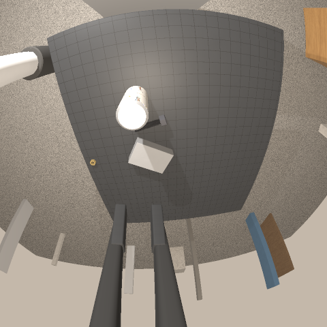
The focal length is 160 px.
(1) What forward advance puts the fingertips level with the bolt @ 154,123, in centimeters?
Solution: 28.6 cm
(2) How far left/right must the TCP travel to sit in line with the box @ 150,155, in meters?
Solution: 0.026 m to the right
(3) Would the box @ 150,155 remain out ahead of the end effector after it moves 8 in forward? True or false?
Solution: true
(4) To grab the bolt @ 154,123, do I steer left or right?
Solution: right
